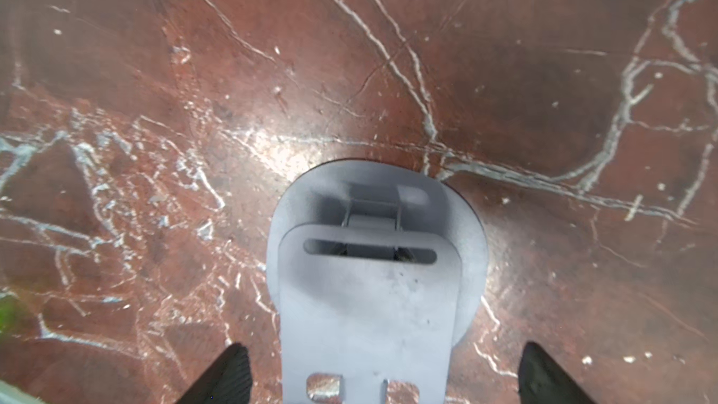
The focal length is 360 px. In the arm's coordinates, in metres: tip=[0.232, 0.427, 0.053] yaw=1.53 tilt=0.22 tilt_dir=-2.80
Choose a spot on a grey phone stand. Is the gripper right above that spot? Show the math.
Grey phone stand: at (365, 295)
Where the gripper would land: (389, 301)
Error right in the picture ≈ -0.008 m
Error up in the picture ≈ 0.003 m
Picture right, in the arm's axes = (cos(yaw), sin(yaw)) = (cos(1.53), sin(1.53)) = (0.041, 0.999)
Picture up, in the arm's axes = (-sin(yaw), cos(yaw)) = (-0.999, 0.041)
Move = error right × picture right + error up × picture up = -0.008 × (0.041, 0.999) + 0.003 × (-0.999, 0.041) = (-0.003, -0.008) m
Target = tip + move = (0.232, 0.427) + (-0.003, -0.008) = (0.229, 0.419) m
Distance to move = √((-0.003)² + (-0.008)²) = 0.009 m
Lined up (within 0.02 m)? 0.009 < 0.02, so yes
